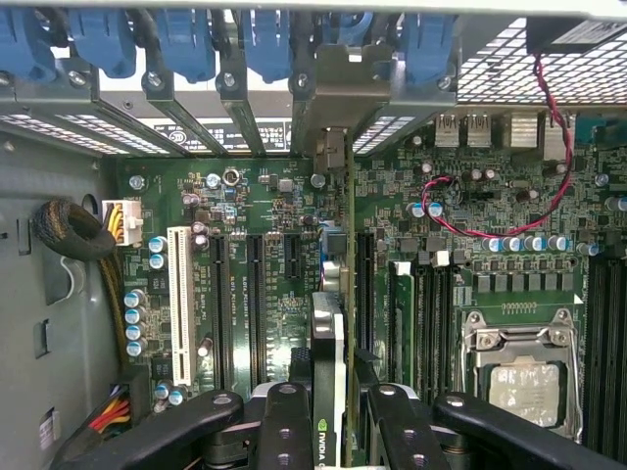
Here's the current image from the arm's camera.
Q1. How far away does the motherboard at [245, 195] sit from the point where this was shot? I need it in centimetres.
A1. 21.7

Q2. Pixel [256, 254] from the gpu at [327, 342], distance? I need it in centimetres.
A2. 10.2

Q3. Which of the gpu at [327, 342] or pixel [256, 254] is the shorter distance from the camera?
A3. gpu at [327, 342]

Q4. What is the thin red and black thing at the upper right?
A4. A twisted cable

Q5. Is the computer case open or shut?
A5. Open

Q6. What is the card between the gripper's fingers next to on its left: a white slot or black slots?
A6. Black slots

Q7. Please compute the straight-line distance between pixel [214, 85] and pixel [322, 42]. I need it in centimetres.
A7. 3.2

